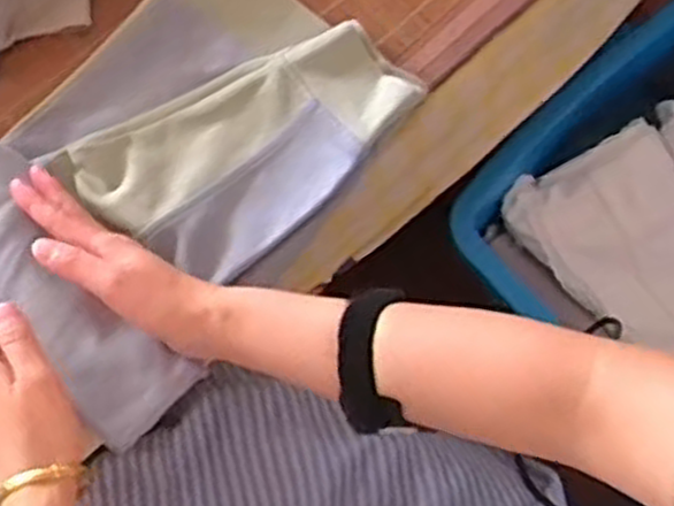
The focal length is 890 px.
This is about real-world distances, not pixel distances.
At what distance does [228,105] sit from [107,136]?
88 millimetres

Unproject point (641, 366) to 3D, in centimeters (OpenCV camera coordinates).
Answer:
(13.9, 5.2, 41.2)

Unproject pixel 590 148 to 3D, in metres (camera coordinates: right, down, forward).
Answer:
(0.225, -0.093, 0.800)

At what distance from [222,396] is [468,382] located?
0.685 ft

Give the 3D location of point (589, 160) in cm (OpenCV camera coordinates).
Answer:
(21.7, -8.0, 77.3)

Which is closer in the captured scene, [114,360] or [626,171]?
[114,360]

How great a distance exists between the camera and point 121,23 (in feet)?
2.107

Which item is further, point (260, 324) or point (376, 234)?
point (376, 234)

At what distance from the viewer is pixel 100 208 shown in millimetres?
598

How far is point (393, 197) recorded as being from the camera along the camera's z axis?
0.668 metres

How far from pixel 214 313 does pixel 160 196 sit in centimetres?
12.7

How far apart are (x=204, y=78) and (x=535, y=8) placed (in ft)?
0.819

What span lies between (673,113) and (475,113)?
8.85 inches

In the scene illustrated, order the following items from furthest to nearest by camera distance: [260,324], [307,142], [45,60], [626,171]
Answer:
[626,171], [45,60], [307,142], [260,324]

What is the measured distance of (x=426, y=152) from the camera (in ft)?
2.176

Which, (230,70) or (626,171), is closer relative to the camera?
(230,70)

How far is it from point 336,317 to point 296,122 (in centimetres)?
17.3

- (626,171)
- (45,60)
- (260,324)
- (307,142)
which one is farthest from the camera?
(626,171)

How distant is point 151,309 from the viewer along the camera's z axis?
0.511 m

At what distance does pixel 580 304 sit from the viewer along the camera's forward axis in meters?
0.764

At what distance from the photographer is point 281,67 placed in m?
0.620

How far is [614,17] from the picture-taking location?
2.391ft

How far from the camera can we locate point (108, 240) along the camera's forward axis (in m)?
0.537
